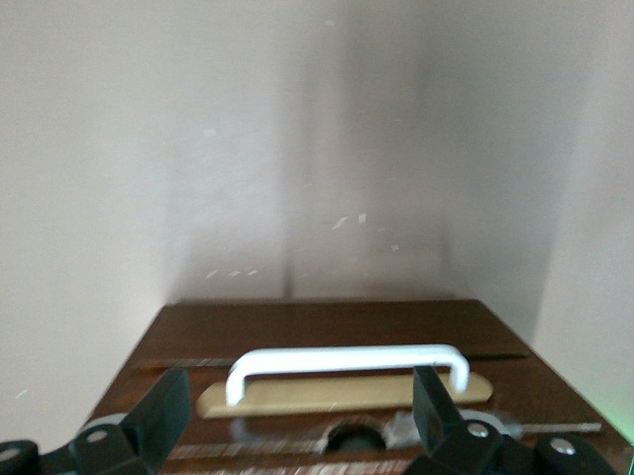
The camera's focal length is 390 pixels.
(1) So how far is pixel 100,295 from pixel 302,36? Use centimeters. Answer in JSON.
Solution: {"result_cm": 32.1}
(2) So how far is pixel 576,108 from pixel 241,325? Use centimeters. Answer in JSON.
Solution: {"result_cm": 38.8}
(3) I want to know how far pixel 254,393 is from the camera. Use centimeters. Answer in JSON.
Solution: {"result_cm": 25.1}
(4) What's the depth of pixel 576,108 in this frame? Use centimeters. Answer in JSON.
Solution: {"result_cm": 37.6}
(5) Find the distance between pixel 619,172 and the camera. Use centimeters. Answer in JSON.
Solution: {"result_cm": 40.0}
